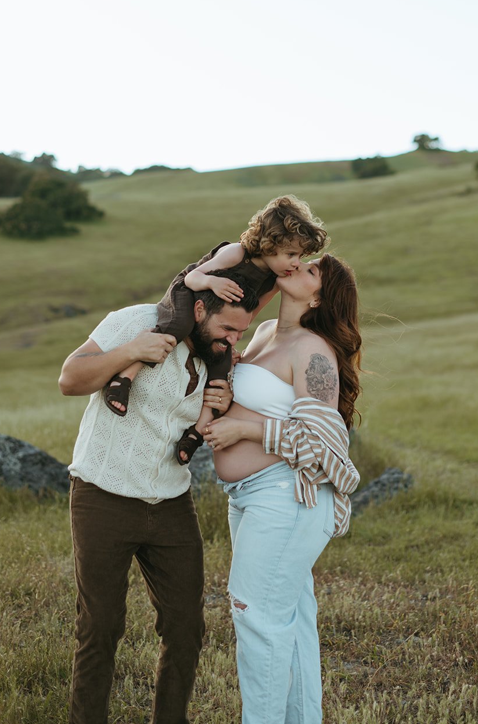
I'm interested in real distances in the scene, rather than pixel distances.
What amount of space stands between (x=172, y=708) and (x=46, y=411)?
45.0 ft

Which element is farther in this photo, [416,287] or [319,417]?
[416,287]

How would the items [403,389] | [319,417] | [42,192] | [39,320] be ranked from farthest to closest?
[42,192], [39,320], [403,389], [319,417]

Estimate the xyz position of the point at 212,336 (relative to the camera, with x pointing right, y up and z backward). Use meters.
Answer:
(-0.14, 0.13, -4.12)

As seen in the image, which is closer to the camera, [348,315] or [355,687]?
[348,315]

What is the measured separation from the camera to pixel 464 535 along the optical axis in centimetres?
838

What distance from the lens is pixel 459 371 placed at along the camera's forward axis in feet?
74.2

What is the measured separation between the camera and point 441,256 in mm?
49105

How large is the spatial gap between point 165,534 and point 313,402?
3.41 feet

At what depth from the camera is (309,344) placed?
4.19 metres

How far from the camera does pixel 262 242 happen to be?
164 inches

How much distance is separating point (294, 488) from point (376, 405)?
1295cm

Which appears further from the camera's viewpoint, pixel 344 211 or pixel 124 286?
pixel 344 211

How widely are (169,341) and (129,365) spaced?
0.23m

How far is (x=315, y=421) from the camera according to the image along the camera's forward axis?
4023mm

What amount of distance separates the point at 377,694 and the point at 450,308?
115 ft

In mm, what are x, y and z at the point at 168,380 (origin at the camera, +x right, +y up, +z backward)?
(-364, -96, -4120)

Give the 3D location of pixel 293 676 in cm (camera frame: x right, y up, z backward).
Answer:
(29, -171, -440)

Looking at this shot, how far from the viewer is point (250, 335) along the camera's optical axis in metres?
32.4

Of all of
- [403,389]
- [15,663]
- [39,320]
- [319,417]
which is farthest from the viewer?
[39,320]

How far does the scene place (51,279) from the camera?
4634cm

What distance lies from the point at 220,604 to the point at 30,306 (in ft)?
120

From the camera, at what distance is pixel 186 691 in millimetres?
4317
